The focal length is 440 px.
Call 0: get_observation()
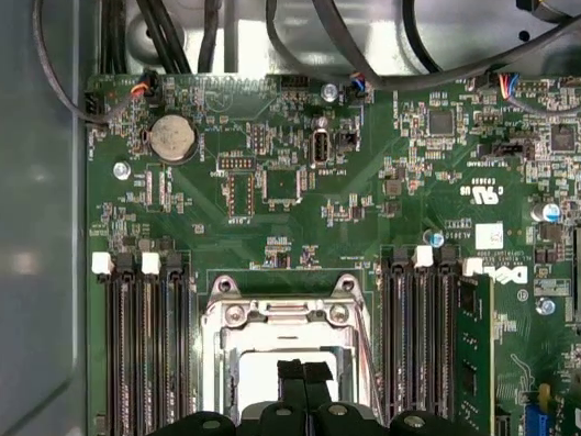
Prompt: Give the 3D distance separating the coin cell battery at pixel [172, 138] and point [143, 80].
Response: 2.7cm.

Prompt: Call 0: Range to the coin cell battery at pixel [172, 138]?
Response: 18.9cm.

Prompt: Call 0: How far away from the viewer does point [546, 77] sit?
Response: 20.6cm.

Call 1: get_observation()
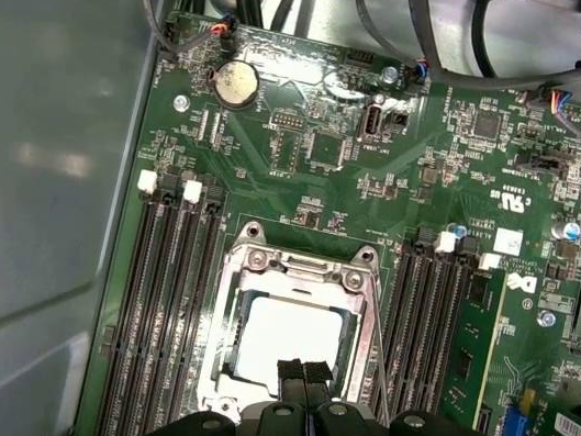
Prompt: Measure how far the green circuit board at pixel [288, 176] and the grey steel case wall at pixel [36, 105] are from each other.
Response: 11.4cm.

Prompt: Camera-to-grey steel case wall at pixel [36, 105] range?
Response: 11.9cm.

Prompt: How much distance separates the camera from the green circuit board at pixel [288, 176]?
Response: 20.8cm.

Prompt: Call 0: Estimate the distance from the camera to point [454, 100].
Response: 20.3cm.

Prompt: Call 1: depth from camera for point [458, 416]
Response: 19.1cm.

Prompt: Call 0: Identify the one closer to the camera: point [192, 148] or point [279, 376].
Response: Point [279, 376].

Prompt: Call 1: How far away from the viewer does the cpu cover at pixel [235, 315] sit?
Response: 20.2cm.

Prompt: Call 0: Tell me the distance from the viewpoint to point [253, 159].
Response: 19.7cm.

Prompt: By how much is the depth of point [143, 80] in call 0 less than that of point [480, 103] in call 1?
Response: 3.8cm.

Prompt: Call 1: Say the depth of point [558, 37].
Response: 22.9cm.

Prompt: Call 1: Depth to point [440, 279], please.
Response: 20.8cm.

